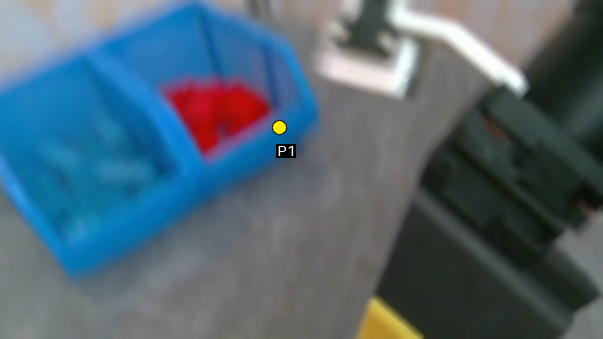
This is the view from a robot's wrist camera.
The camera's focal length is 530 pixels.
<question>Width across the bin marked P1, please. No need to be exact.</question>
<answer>31 cm</answer>
